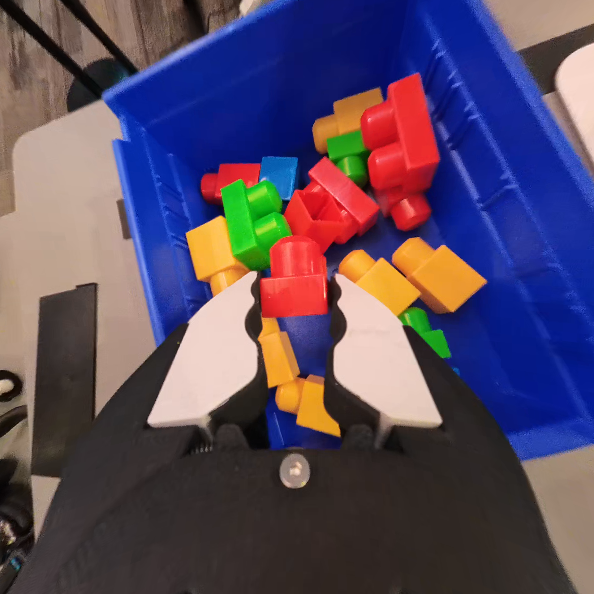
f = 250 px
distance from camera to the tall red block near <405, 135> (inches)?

6.2 inches

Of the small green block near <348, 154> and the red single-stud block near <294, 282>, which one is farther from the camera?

the small green block

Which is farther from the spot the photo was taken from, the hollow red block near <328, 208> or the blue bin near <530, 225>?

the hollow red block

